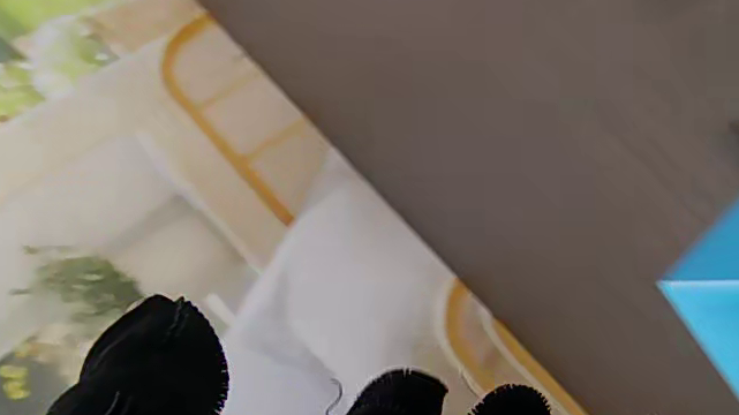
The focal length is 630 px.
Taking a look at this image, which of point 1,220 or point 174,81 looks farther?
point 174,81

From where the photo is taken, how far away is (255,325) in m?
0.421

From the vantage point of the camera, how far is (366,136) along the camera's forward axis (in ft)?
1.461

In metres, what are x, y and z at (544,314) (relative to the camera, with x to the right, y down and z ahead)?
(0.117, 0.072, 0.420)

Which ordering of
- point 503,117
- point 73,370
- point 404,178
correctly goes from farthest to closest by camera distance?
1. point 404,178
2. point 73,370
3. point 503,117

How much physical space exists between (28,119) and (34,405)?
7.69 inches

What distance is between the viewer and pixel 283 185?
0.472 metres

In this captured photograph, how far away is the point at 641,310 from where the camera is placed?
33.0cm

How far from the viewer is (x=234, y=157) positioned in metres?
0.468

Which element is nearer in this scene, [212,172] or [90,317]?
[90,317]

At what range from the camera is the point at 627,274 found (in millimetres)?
317

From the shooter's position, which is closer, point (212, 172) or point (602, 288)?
point (602, 288)

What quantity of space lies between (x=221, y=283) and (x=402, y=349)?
0.137 metres

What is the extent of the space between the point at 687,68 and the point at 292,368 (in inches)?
11.73

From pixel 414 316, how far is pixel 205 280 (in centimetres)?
15.3

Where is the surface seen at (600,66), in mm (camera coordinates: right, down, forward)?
(86, -52, 245)

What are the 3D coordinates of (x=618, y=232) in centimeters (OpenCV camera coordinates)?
(11.7, 1.3, 30.0)

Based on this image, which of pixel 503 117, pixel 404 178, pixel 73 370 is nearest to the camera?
pixel 503 117

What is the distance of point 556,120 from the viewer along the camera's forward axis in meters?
0.284

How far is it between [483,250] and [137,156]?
0.818 feet

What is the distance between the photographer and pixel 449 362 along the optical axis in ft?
1.504

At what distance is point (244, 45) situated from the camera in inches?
19.47

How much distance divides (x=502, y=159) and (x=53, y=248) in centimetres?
29.0
